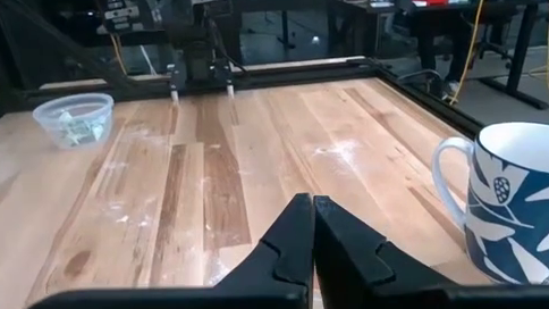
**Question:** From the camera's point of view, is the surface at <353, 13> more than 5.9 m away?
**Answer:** No

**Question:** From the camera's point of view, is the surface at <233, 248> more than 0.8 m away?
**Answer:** No

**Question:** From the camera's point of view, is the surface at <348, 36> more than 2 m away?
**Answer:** Yes

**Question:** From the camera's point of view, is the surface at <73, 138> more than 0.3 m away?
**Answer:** Yes

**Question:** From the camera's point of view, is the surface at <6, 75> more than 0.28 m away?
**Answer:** Yes

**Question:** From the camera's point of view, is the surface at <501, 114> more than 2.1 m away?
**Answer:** Yes

